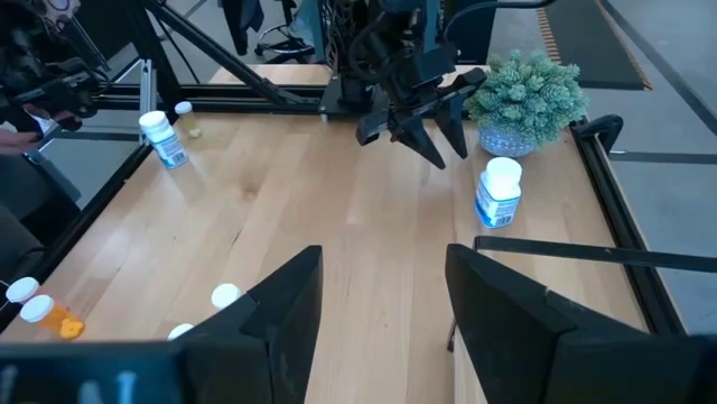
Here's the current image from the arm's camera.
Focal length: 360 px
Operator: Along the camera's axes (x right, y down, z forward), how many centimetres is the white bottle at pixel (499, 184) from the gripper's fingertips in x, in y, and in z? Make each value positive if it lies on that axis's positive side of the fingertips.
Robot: 15.7, -4.1, 31.6
